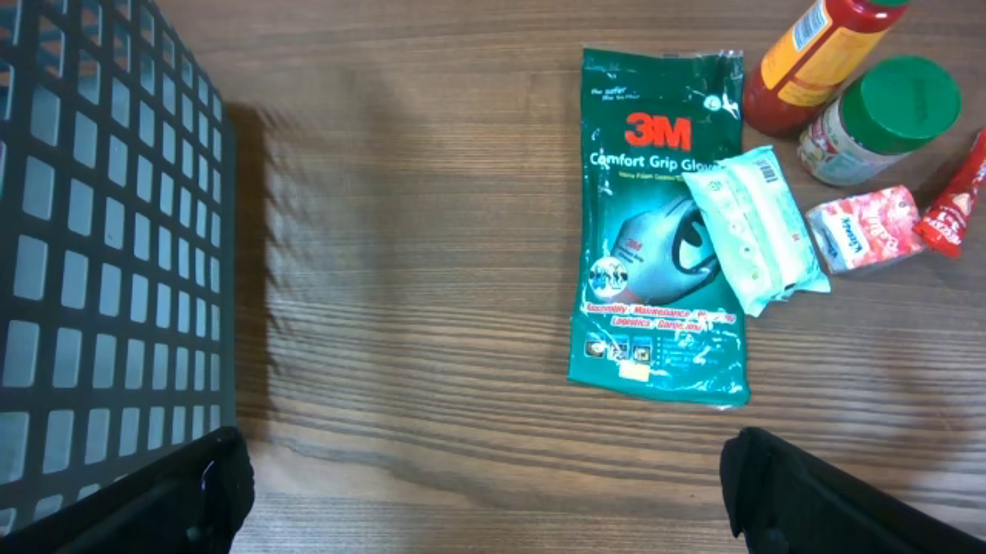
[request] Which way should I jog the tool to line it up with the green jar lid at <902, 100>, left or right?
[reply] right
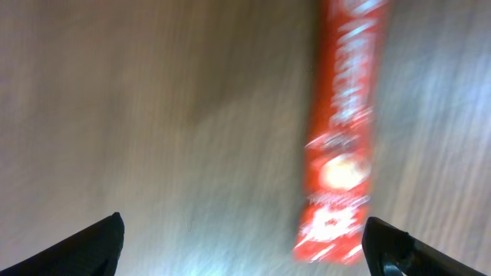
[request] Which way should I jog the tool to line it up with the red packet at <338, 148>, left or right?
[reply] right
